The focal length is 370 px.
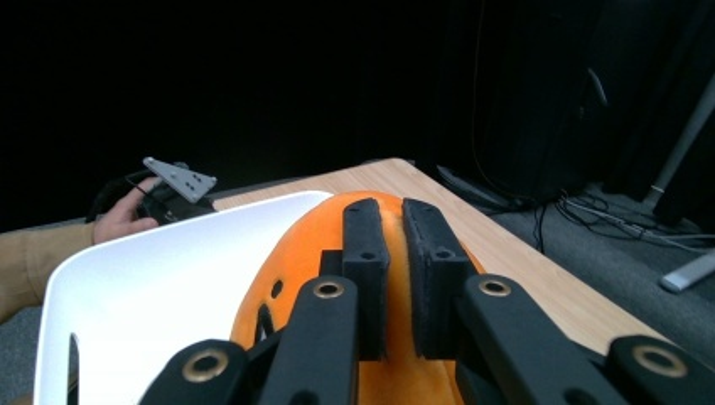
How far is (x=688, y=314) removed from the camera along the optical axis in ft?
4.288

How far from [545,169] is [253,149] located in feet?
4.139

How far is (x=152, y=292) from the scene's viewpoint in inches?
14.25

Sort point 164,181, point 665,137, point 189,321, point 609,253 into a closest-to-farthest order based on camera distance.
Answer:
point 189,321 < point 164,181 < point 609,253 < point 665,137

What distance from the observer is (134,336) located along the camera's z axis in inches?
14.46

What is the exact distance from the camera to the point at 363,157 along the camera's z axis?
5.972ft

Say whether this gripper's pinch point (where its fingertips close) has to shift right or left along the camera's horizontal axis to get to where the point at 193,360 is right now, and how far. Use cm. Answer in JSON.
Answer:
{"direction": "left", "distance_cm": 3.4}

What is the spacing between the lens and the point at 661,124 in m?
1.755

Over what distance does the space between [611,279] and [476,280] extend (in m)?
1.712

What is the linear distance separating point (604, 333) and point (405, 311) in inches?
18.98

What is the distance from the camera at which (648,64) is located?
1.625 m

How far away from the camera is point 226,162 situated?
1490mm

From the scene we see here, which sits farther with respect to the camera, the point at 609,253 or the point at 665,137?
the point at 665,137

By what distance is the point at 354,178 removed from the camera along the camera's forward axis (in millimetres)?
736

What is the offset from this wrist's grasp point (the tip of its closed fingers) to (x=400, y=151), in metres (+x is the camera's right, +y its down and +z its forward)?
(0.217, -0.272, 1.794)

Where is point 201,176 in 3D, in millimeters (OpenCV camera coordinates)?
(-197, -33, 463)

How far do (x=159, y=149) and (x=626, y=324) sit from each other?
1.420m

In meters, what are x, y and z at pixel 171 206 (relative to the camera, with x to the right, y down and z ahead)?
(-0.228, 0.006, 0.448)

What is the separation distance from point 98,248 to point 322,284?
0.323 meters

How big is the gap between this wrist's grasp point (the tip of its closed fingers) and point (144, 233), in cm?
29.7

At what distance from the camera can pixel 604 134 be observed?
1.740 meters

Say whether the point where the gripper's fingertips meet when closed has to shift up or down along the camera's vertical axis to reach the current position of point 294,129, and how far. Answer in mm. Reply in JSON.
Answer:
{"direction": "up", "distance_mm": 317}

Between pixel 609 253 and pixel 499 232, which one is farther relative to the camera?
pixel 609 253

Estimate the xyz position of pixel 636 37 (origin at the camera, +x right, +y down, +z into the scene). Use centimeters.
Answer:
(112.3, -65.9, 146.1)

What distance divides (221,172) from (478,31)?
3.995ft

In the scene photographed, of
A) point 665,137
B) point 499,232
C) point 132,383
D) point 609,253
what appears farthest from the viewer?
point 665,137

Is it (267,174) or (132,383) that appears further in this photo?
(267,174)
